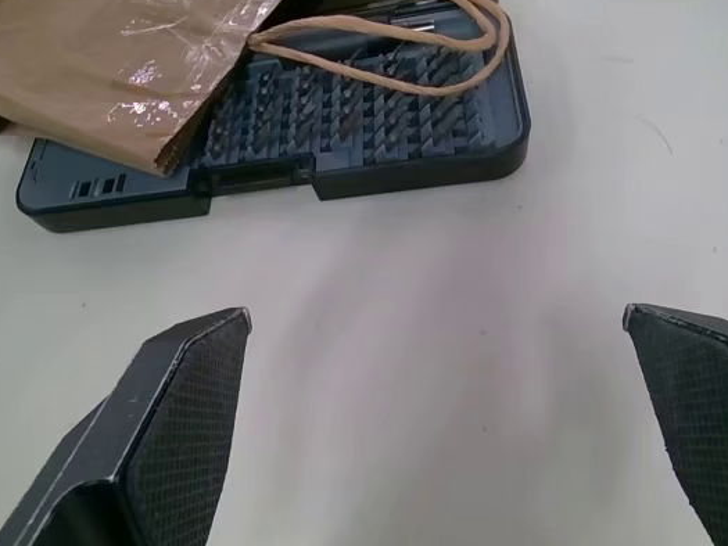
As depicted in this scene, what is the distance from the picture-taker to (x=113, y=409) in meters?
0.064

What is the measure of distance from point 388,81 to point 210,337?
0.156 m

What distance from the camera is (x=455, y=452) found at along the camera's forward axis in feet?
0.511

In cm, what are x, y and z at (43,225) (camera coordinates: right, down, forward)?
(-13.4, -2.0, 22.8)

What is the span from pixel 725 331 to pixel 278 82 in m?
0.194

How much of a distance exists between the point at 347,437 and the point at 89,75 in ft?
0.570

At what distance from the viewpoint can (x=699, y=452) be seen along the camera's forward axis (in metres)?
0.080

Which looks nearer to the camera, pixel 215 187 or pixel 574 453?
pixel 574 453

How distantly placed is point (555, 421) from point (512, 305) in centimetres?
4.0

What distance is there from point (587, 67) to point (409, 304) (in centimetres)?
12.5

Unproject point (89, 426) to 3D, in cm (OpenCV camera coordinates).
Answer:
(-3.2, 1.8, 6.2)

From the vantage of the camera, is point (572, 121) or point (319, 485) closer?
point (319, 485)

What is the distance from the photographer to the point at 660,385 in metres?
0.092

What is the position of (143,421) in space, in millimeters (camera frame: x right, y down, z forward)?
(-25, 17, 62)

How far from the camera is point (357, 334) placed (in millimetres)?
182

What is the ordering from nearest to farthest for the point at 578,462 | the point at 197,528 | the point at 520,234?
the point at 197,528
the point at 578,462
the point at 520,234

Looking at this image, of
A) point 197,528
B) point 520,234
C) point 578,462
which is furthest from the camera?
point 520,234

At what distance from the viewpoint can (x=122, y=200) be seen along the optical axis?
0.217 m

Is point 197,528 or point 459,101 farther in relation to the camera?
point 459,101

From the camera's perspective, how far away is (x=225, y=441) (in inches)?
3.45

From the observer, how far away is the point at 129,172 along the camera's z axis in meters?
0.221

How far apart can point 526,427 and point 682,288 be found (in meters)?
0.066

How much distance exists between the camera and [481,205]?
200mm
